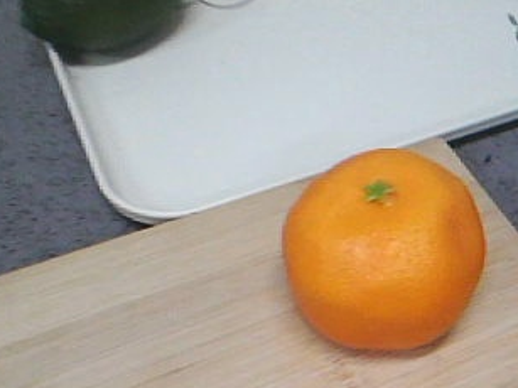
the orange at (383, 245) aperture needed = 7 cm
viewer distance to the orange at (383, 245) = 27 cm
